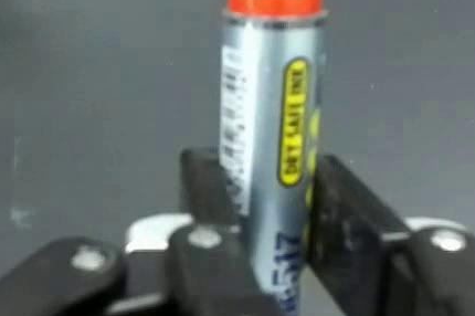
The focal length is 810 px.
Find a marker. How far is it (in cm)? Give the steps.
Pixel: (275, 19)
Opposite edges: (219, 145), (317, 150)
Size in pixels = sqrt((317 - 219)^2 + (150 - 145)^2) = 98 px
True size ≈ 1.8 cm
Distance = focal length * true size / size in pixels = 810 * 1.8 / 98 = 14.9 cm
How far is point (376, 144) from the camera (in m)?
0.36
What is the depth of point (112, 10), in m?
0.45
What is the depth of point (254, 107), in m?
0.15
